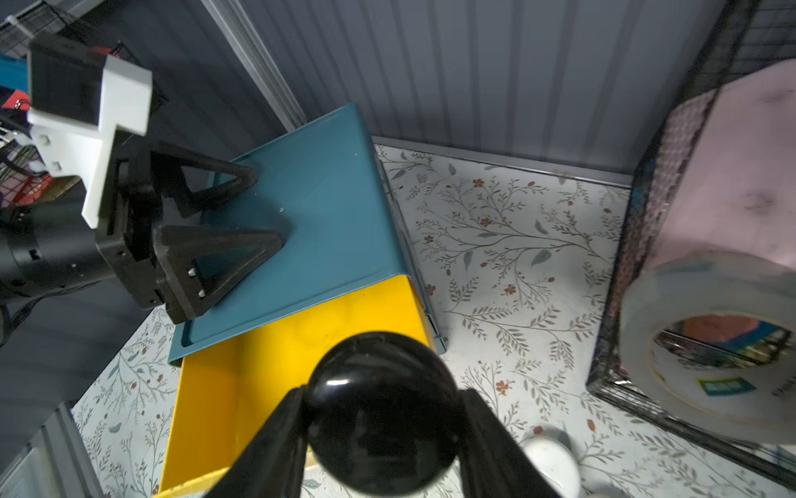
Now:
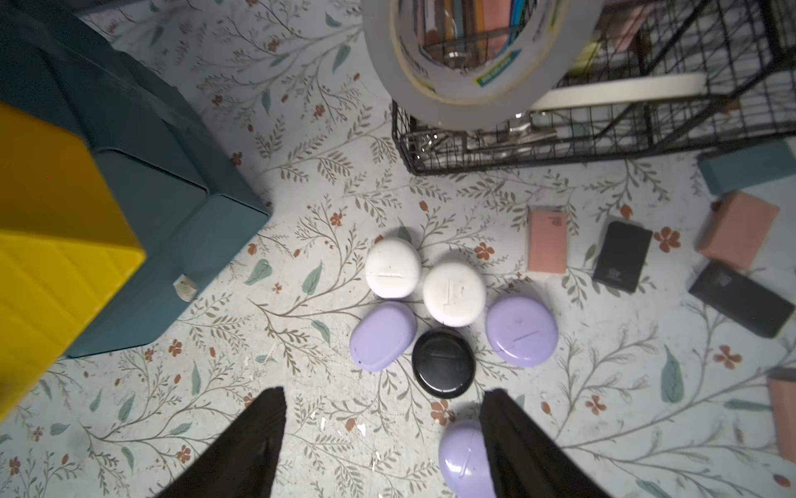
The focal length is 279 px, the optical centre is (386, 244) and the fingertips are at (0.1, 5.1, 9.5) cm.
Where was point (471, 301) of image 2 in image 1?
out of view
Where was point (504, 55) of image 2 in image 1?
[729, 373]
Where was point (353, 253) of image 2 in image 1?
[510, 427]
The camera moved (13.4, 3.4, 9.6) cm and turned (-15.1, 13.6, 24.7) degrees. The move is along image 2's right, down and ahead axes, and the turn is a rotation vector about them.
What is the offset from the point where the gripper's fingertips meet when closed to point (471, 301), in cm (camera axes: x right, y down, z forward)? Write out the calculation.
Same point in image 1: out of view, so can't triangulate
Depth: about 21.3 cm
Right of the camera: about 6.5 cm
Down from the camera: about 4.1 cm
From the fingertips = (right, down, depth) - fingertips = (6.5, 4.1, 21.3) - (0.1, 5.1, 9.5) = (6.4, -1.0, 11.8) cm
Between the fingers? no
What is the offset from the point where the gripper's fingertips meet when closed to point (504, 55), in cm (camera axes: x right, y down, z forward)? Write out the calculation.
Same point in image 1: (729, 373)
Lens distortion: small, but non-square pixels can throw off triangulation
Depth: about 17.4 cm
Right of the camera: about 7.4 cm
Down from the camera: about -11.0 cm
From the fingertips = (right, down, depth) - fingertips = (7.4, -11.0, 17.4) - (0.1, 5.1, 9.5) = (7.3, -16.1, 7.9) cm
Between the fingers? no
